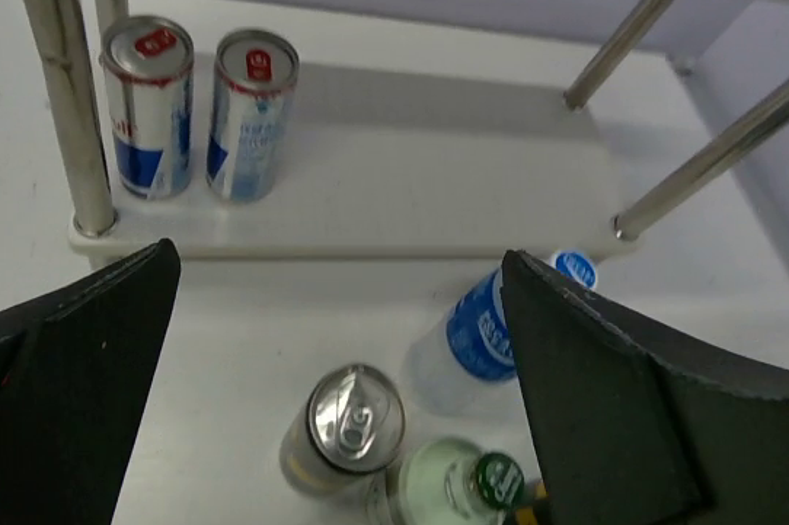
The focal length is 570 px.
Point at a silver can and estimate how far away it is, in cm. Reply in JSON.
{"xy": [254, 64], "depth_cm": 35.6}
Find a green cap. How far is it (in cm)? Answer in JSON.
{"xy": [500, 479], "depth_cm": 28.7}
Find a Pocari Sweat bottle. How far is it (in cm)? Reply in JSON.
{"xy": [460, 359], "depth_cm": 39.4}
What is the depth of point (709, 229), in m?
0.69
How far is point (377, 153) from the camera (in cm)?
51.6
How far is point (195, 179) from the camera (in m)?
0.45
